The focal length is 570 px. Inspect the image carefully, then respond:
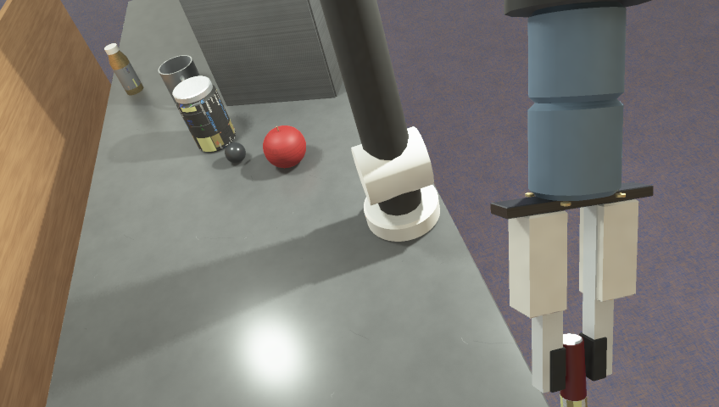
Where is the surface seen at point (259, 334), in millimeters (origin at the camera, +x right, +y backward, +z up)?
(-141, -795, -183)

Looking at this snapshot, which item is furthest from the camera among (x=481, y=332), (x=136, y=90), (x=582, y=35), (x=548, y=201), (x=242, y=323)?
(x=136, y=90)

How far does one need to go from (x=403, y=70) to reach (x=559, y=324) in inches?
98.20

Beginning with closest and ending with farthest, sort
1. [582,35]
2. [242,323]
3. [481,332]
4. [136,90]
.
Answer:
[582,35], [481,332], [242,323], [136,90]

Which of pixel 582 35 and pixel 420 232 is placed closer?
pixel 582 35

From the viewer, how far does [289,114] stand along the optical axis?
1.180 metres

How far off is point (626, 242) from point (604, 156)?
0.057m

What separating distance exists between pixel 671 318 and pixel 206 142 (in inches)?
50.34

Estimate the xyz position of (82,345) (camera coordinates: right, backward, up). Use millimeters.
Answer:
(-414, -851, -213)

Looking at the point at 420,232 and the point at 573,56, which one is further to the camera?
the point at 420,232

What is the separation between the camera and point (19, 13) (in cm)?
153.1

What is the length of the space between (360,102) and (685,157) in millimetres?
1613

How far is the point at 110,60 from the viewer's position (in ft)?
4.385

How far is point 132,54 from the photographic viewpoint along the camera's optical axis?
1567 mm

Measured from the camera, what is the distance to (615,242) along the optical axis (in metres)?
0.303

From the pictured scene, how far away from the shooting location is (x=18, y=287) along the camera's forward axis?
114.2cm

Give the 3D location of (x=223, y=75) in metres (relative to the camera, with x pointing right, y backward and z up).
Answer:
(-0.288, -1.202, 0.270)

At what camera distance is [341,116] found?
1135mm

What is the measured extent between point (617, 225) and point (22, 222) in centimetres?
126.9

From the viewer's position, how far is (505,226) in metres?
1.875

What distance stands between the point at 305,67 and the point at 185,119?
259 mm

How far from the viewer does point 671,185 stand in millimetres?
1848

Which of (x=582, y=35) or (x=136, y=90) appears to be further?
(x=136, y=90)
